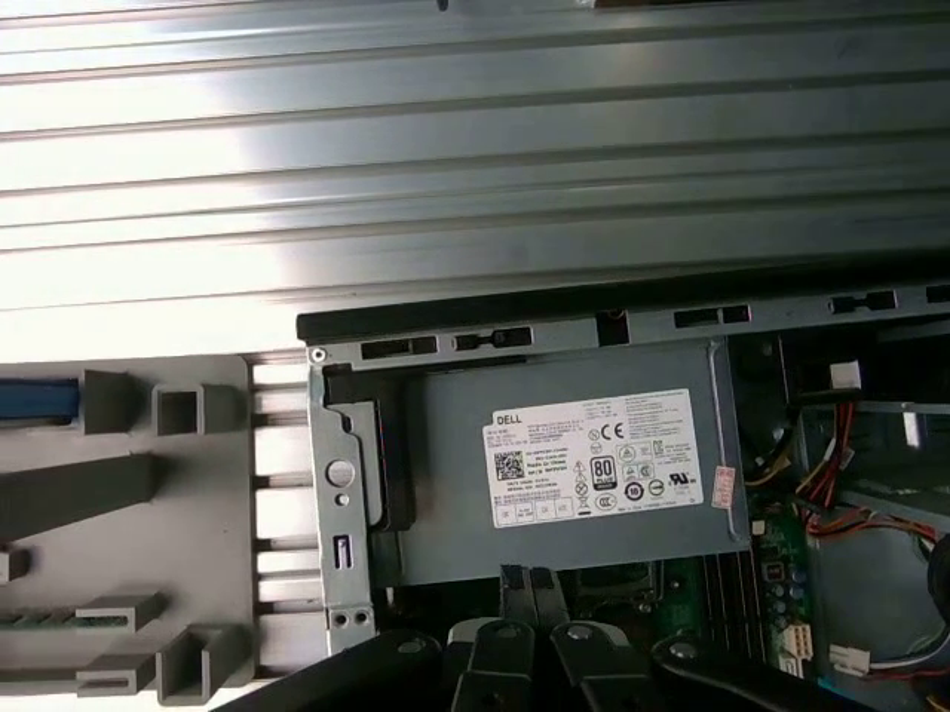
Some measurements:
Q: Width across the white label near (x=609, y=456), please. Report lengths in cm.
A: 4.2
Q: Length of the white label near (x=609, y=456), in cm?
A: 7.7
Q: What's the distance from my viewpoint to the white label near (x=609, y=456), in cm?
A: 21.5
